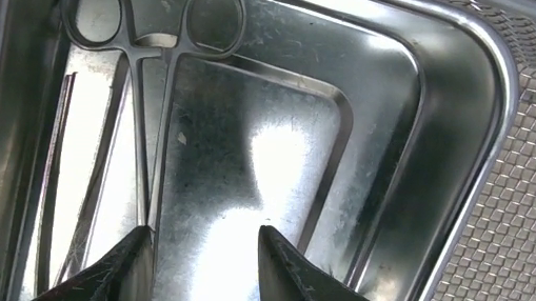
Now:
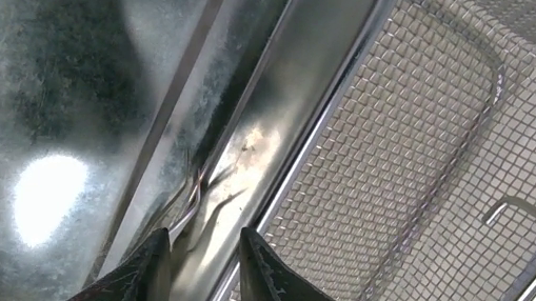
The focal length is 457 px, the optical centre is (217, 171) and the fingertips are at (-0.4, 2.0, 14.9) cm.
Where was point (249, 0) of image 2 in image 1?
[373, 134]
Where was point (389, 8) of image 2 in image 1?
[511, 124]
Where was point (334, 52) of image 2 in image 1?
[460, 167]
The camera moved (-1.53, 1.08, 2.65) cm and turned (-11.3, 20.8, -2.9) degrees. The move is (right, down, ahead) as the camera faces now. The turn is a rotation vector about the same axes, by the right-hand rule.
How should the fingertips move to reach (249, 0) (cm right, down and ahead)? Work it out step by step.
Match in image 1: (373, 134)
Lens distortion: small
Corrected for the turn = (373, 134) rotated by (11.3, -20.8, 2.9) degrees = (207, 48)
Shift in y = 48 − 0 = 48 px
Pixels from centre = 48 − 171 = -123 px
Depth = (focal length × move down − pixels from centre × move ahead) / shift = (457 × 1.08 − (-123) × 2.65) / 48 = (493.56 − (-325.95)) / 48 = 819.51 / 48 = 17.1 cm
Right of the camera = (x − centre x) × depth / focal length = (249 − 217) × 17.1 / 457 = 1.2 cm
Down from the camera = (y − centre y) × depth / focal length = (0 − 171) × 17.1 / 457 = -6.4 cm
Offset = (right, down, depth) − fingertips = (1.2, -6.4, 17.1) − (-0.4, 2.0, 14.9) = (1.6, -8.4, 2.2) cm
Would the fingertips close on that exact spot? no
